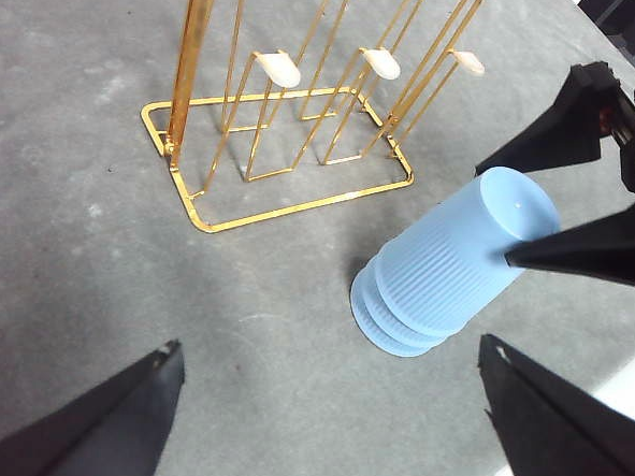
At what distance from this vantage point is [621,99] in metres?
0.26

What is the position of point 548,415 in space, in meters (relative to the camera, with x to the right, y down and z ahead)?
(0.042, 0.032, 0.087)

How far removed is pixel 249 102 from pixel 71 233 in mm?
205

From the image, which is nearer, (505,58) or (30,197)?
(30,197)

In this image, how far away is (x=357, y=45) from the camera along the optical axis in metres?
0.58

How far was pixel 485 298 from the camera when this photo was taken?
0.990 feet

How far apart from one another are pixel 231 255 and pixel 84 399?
0.916 feet

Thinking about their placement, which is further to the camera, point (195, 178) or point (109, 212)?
point (195, 178)

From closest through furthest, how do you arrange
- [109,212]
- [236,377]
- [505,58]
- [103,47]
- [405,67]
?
[236,377] → [109,212] → [103,47] → [405,67] → [505,58]

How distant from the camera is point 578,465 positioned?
80 mm

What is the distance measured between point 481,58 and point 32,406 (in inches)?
25.63

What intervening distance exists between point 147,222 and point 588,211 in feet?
1.63

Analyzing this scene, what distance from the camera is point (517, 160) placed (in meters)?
0.30

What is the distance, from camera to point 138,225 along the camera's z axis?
35.7 cm

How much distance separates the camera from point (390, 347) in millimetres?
365

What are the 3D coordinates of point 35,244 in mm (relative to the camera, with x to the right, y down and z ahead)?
(-183, 4, 324)

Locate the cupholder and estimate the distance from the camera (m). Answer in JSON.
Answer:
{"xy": [186, 73], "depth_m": 0.317}

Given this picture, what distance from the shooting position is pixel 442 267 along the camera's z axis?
298 millimetres
